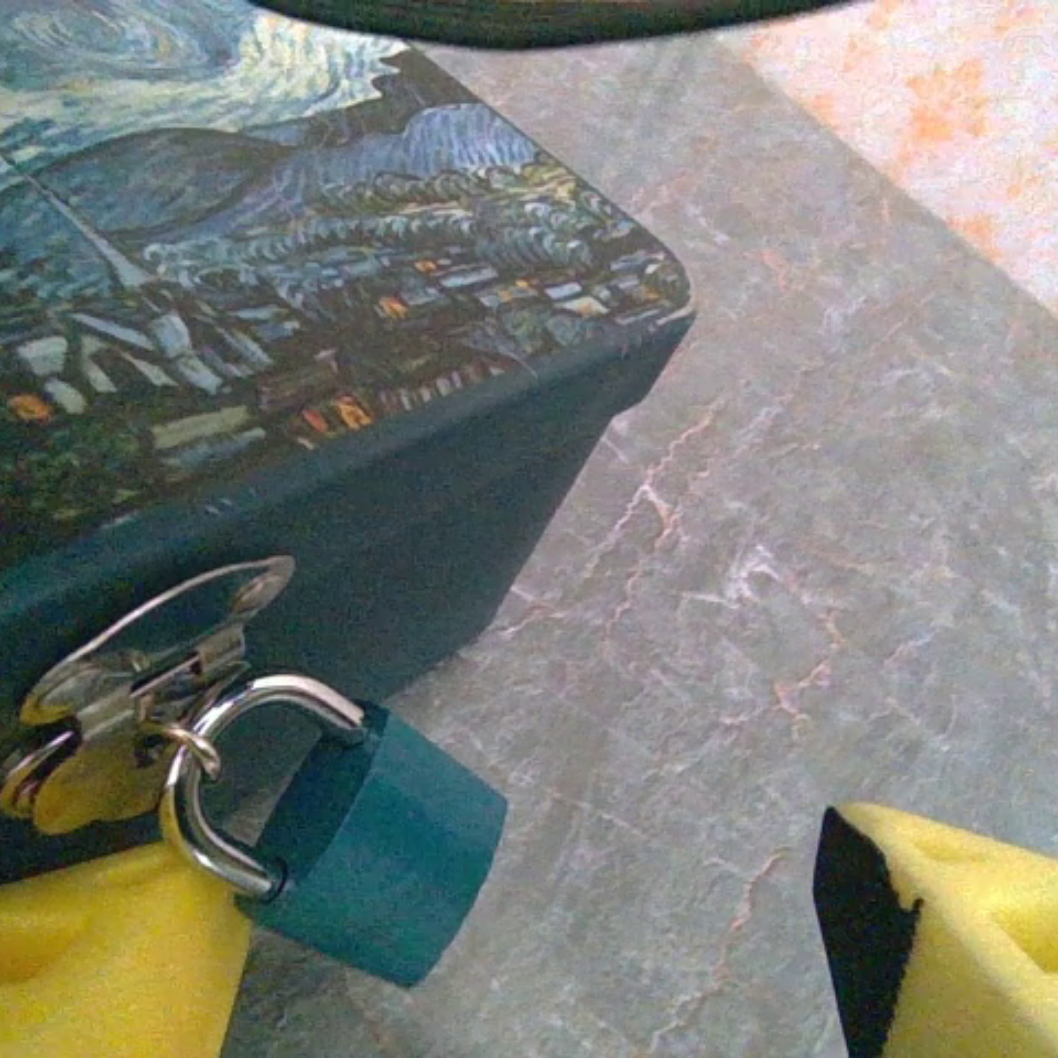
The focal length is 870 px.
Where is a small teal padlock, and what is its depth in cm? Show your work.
Position in the image: (366, 865)
Edge pixels: (270, 926), (371, 706)
Apparent size = √((371 - 270)² + (926 - 706)²) = 242 px
Real size ≈ 2.3 cm
Distance = focal length · real size / apparent size = 870 · 2.3 / 242 = 8.3 cm
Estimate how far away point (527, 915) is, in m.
0.133
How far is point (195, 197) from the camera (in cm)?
8.4
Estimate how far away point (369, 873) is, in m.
0.083
